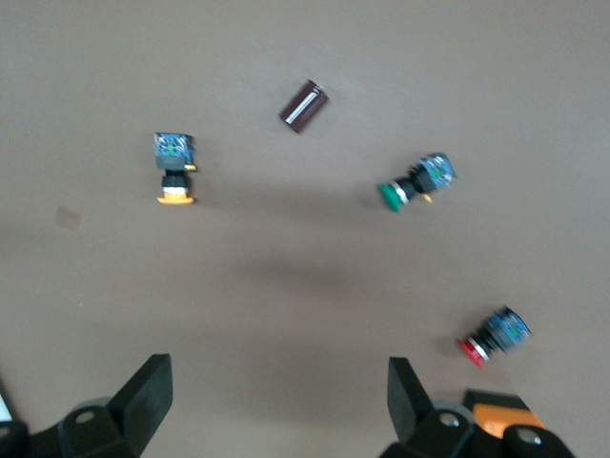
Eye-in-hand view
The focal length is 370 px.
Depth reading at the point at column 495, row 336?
45 cm
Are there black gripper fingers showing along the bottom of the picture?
Yes, there are.
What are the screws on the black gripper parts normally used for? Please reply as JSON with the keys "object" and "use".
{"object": "screw", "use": "fastening parts together"}
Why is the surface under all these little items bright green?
The surface isn't bright green; it's a plain greyish beige.
